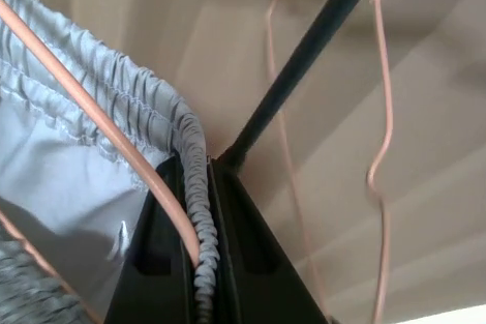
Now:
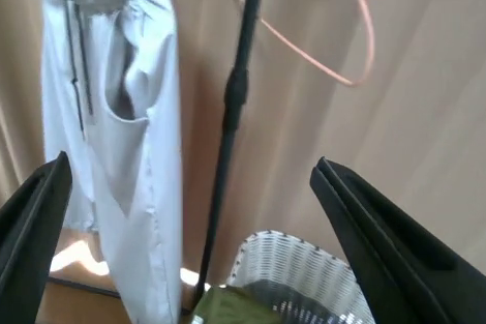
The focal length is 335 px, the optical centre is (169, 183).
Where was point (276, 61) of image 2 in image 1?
[264, 95]
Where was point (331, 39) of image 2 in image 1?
[327, 88]
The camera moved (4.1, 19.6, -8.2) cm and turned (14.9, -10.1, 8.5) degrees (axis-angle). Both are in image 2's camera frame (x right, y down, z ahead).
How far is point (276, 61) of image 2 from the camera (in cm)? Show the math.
Match in image 1: (264, 95)
Lens distortion: small
With the camera's turn undone = (264, 95) rotated by (-14.9, 10.1, -8.5) degrees = (318, 164)
Disparity in y = 164 - 61 = 103 px
Pixels from centre = 164 - 183 = -19 px
Depth = (focal length · move down - pixels from centre · move ahead) / disparity = (335 · 19.6 - (-19) · (-8.2)) / 103 = (6566 - 155.8) / 103 = 6410.2 / 103 = 62.2 cm
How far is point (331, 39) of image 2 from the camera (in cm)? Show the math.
Match in image 1: (327, 88)
Lens distortion: small
With the camera's turn undone = (327, 88) rotated by (-14.9, 10.1, -8.5) degrees = (385, 145)
Disparity in y = 145 - 39 = 106 px
Pixels from centre = 145 - 183 = -38 px
Depth = (focal length · move down - pixels from centre · move ahead) / disparity = (335 · 19.6 - (-38) · (-8.2)) / 106 = (6566 - 311.6) / 106 = 6254.4 / 106 = 59.0 cm
